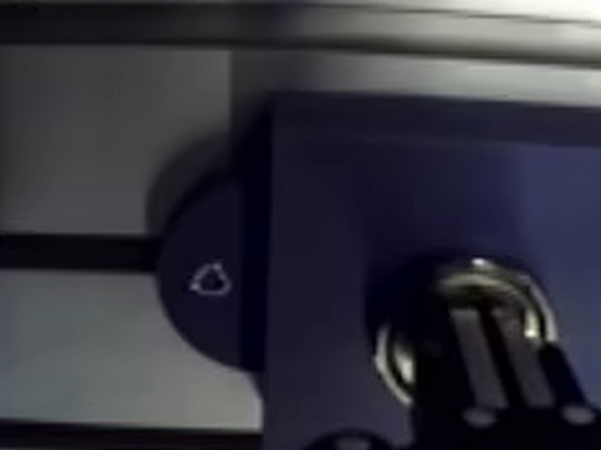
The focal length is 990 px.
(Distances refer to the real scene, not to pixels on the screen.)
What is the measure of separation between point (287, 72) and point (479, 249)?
0.164 ft

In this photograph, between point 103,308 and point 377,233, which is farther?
point 103,308

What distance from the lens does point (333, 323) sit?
18.5 cm

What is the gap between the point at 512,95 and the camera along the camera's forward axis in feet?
0.626

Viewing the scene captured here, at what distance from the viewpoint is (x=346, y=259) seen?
179mm

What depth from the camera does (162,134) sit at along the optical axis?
0.195m

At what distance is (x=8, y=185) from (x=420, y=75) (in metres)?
0.087

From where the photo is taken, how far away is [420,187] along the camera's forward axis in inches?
6.83

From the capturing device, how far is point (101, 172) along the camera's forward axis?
0.649 ft

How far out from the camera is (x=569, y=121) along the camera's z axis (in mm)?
183

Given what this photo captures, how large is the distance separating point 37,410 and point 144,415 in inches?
1.02

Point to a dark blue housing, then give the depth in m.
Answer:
[471,175], 0.173 m

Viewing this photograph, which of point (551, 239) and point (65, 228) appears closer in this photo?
point (551, 239)

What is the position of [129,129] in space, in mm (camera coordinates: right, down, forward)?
(-34, -19, 194)

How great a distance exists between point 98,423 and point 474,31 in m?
0.127

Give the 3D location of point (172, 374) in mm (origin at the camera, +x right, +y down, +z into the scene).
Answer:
(-29, 34, 219)

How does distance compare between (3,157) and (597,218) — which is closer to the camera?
(597,218)

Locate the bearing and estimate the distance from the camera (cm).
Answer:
(407, 333), 18.0 cm

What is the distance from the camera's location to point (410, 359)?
179 mm
